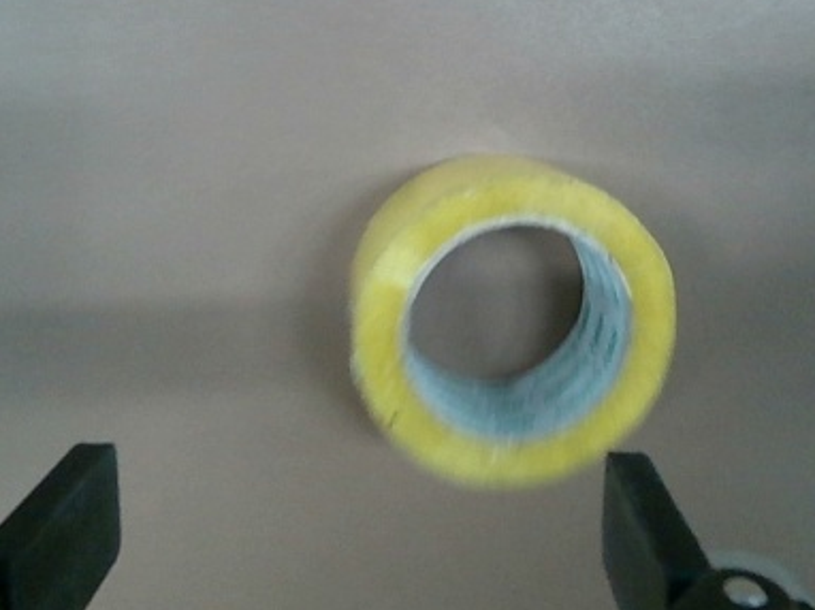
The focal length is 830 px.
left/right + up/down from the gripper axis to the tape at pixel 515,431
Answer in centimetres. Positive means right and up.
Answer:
5, -3
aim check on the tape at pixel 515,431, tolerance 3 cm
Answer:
Nope
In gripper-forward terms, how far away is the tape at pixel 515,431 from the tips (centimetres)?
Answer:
12
